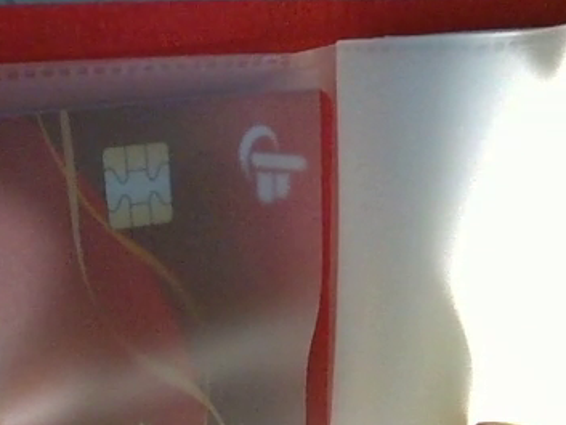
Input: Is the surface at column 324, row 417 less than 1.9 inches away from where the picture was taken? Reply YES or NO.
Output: NO
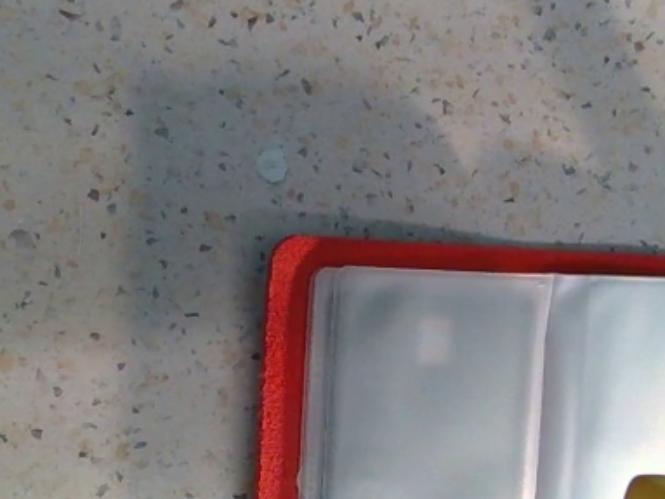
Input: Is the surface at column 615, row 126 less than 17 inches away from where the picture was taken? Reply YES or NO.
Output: YES
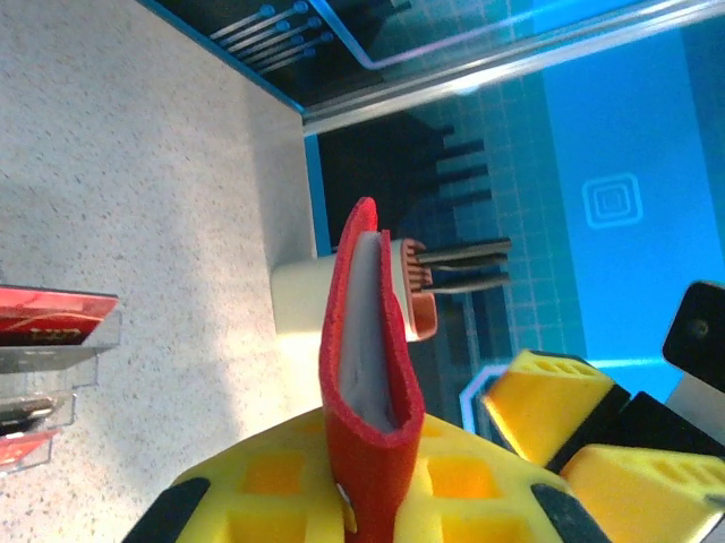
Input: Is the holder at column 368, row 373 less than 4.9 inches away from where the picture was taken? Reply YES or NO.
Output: YES
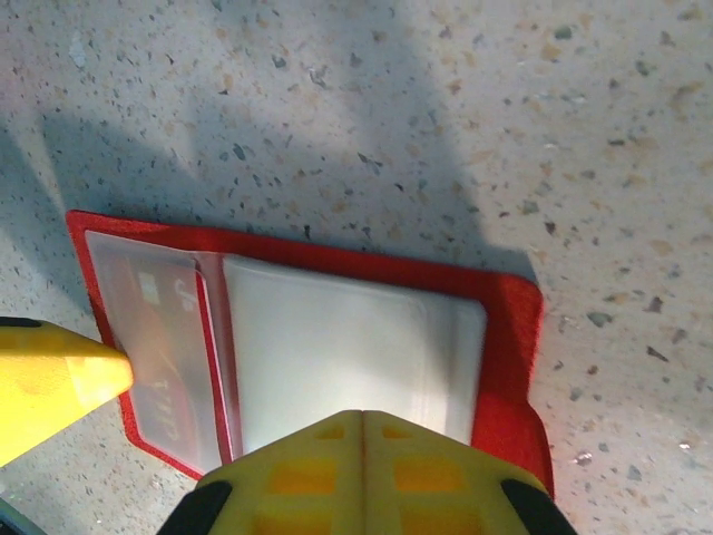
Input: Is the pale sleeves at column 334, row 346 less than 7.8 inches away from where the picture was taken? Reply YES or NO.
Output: YES
